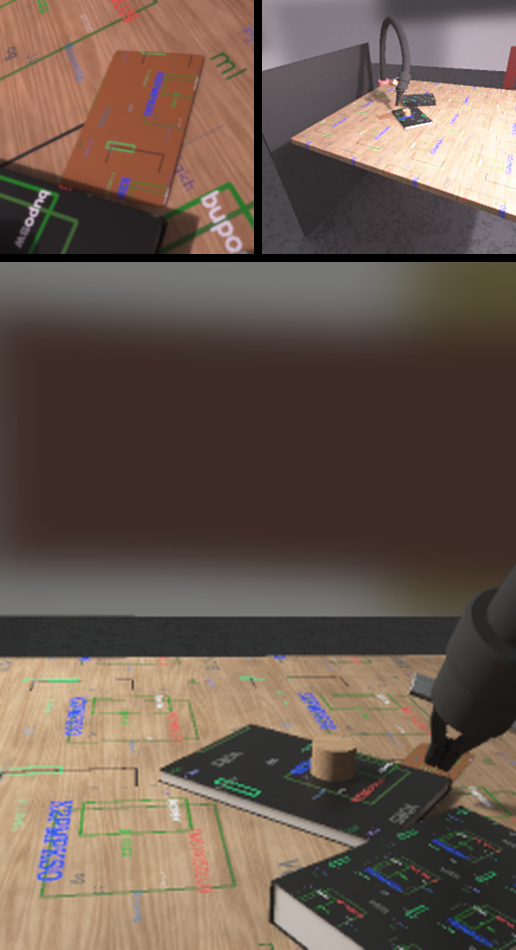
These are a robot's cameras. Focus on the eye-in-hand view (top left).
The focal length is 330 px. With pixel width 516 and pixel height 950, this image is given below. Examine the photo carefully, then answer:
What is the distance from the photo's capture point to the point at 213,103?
15.9 cm

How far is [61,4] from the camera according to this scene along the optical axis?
0.236 m

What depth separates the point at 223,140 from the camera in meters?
0.148

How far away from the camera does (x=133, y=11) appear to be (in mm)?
210

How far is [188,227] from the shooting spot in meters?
0.134

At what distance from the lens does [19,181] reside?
0.156m

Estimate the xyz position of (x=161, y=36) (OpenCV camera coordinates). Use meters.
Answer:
(0.021, -0.054, 0.192)

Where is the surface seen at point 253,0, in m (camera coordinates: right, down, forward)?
(0.075, -0.074, 0.184)

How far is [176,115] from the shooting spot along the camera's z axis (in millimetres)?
161

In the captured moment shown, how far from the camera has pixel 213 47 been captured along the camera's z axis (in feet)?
0.578

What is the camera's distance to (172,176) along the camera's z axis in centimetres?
14.6
